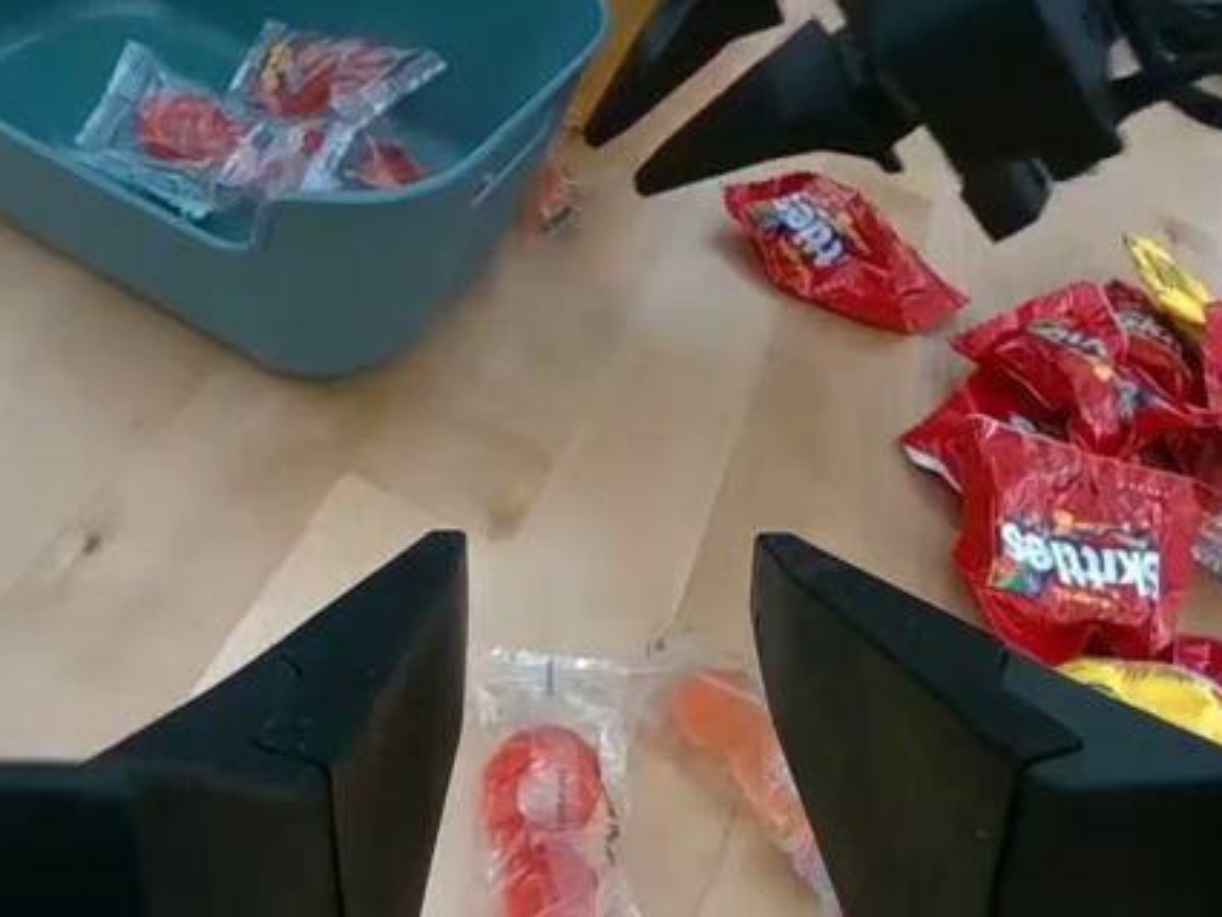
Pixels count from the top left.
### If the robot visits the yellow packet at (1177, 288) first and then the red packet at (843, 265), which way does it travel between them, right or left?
left

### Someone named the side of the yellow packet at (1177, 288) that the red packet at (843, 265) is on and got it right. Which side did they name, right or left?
left

